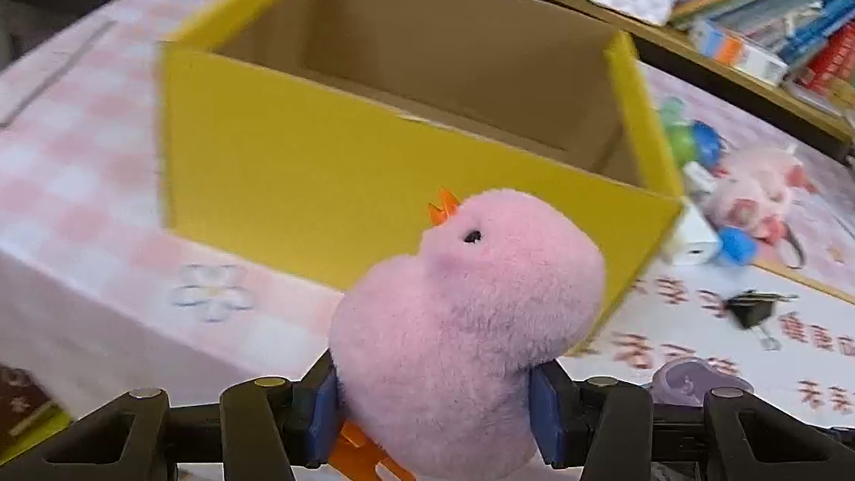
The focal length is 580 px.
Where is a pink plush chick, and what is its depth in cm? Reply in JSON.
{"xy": [466, 340], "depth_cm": 12.3}
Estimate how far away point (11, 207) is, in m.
0.269
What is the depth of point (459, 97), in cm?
47.2
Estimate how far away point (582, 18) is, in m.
0.404
